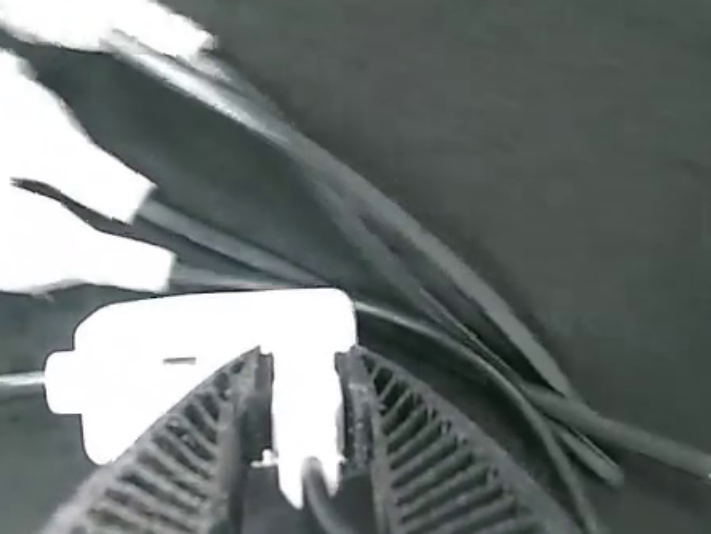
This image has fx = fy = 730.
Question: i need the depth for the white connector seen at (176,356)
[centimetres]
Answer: 12.8

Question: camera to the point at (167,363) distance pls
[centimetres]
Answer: 12.8

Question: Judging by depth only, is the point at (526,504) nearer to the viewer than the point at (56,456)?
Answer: Yes

